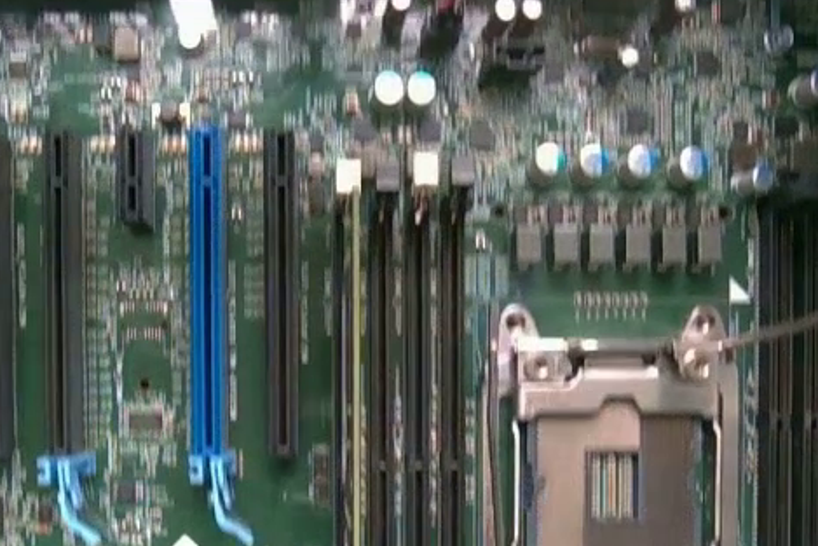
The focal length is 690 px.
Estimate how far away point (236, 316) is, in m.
0.20
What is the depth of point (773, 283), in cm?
19.9
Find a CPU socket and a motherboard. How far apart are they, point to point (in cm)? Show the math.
CPU socket: at (611, 531), depth ≈ 19.8 cm
Motherboard: at (340, 285), depth ≈ 19.6 cm
Gap across the image ≈ 10.6 cm
Depth gap = 19.8 - 19.6 = 0.2 cm
Distance = √(gap across the image² + depth gap²) = √(10.6² + 0.2²) = 10.6 cm
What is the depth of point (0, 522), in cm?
19.7
